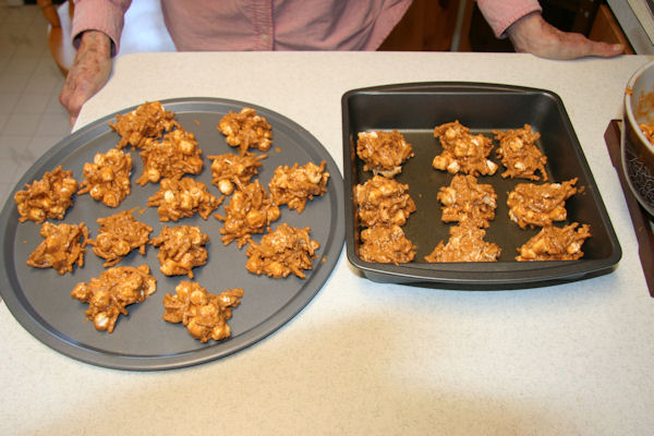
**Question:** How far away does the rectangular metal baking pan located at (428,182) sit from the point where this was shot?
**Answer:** About 52.2 centimetres from the camera.

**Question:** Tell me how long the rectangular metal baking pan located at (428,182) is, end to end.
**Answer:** It's about 26.0 centimetres long.

